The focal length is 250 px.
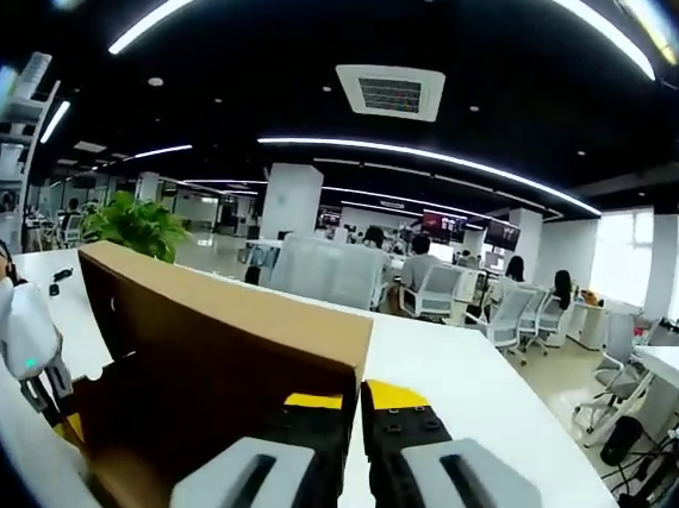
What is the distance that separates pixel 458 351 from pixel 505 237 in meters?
2.973

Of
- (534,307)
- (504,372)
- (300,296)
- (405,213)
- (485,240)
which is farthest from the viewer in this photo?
(405,213)

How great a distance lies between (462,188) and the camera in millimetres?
4504

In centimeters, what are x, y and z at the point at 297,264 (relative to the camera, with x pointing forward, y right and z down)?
(112.3, -19.0, 4.8)

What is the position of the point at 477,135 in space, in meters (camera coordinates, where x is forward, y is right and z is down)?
(2.678, 1.787, -1.598)

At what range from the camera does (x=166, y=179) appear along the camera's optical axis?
14.902 feet

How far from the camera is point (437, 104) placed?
2102 mm

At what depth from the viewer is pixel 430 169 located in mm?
4208

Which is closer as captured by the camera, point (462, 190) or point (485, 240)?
point (485, 240)

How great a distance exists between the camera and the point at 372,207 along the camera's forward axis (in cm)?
434.9

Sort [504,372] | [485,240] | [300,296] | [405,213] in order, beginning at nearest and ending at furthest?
1. [504,372]
2. [300,296]
3. [485,240]
4. [405,213]

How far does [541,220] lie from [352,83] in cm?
490.3

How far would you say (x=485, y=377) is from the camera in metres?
0.506

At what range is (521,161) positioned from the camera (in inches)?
111.17

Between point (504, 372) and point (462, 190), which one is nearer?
point (504, 372)

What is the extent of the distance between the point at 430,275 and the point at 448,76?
203.8 centimetres

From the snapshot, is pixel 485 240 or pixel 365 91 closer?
pixel 365 91

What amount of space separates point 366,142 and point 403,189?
141.3 cm

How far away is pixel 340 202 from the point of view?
4.545 metres

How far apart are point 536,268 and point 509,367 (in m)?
5.293

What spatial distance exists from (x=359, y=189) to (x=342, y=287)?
3738 mm

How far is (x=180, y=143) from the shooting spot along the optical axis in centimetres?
384.3

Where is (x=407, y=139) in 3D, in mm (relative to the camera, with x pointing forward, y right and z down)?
(3362, 1002, -1711)
